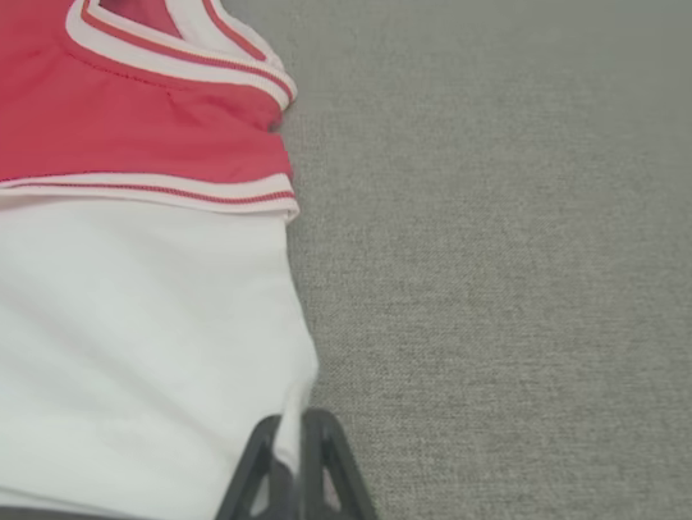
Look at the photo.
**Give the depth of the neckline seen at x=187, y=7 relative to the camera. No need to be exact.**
0.24 meters

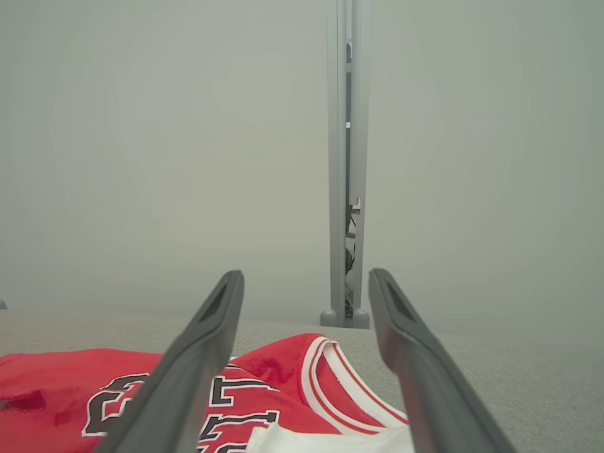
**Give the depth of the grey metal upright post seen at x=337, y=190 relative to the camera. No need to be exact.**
0.64 meters

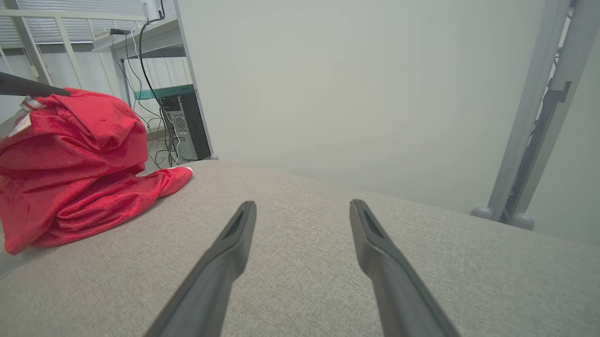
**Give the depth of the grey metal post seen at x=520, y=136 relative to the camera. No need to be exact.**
0.42 meters

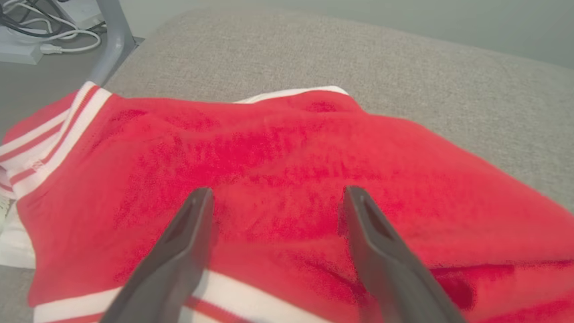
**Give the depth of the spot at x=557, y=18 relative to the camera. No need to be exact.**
0.46 meters

